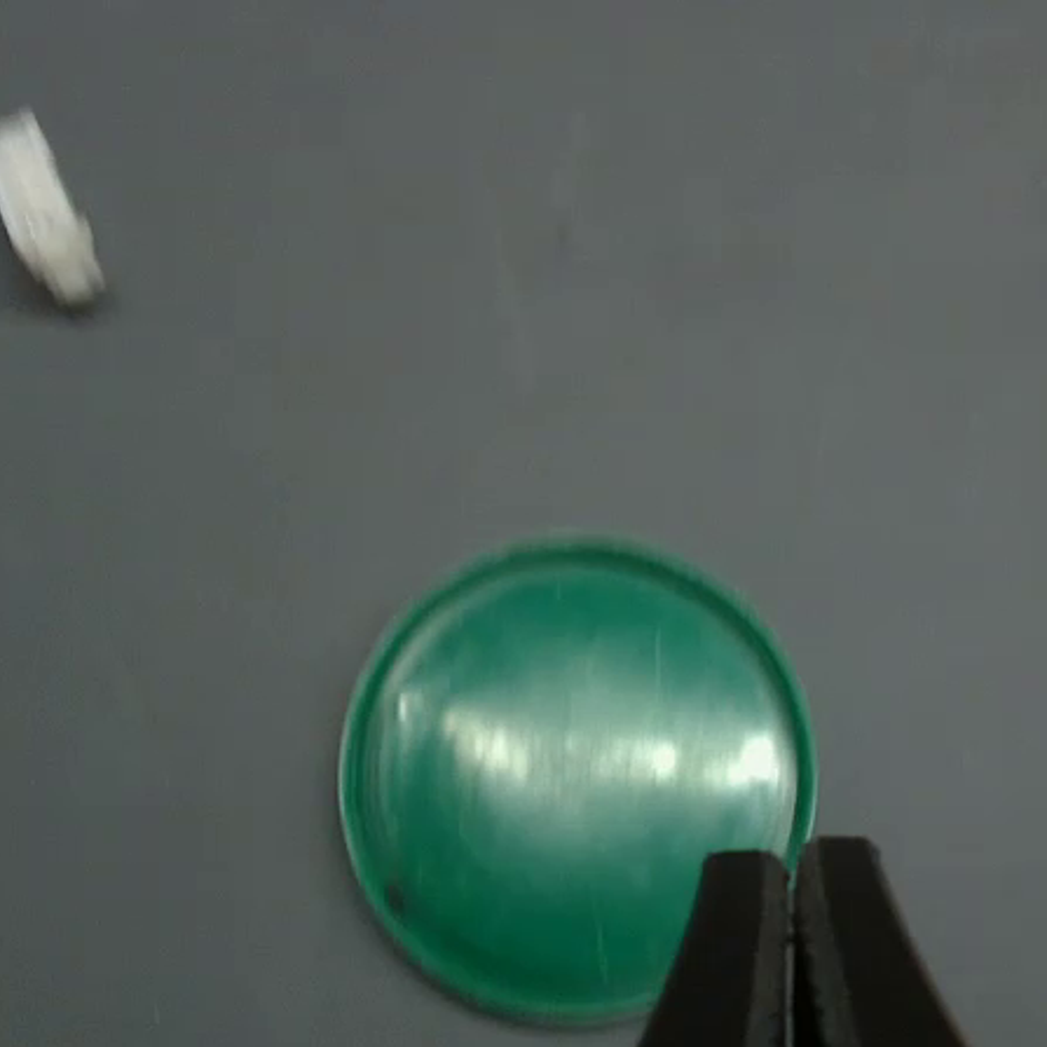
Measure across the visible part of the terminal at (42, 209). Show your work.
Physical size ≈ 1.3 cm
Edges: (2, 225), (70, 199)
Size in the image = √((70 − 2)² + (225 − 199)²) = 73 px
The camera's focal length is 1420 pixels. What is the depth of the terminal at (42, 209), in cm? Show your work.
Depth = focal length × physical size / size in the image = 1420 × 1.3 / 73 = 25.3 cm
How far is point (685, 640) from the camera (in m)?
0.275
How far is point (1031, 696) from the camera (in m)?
0.284
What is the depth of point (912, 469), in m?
0.296
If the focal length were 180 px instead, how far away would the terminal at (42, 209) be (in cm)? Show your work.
Depth = focal length × physical size / size in the image = 180 × 1.3 / 73 = 3.2 cm
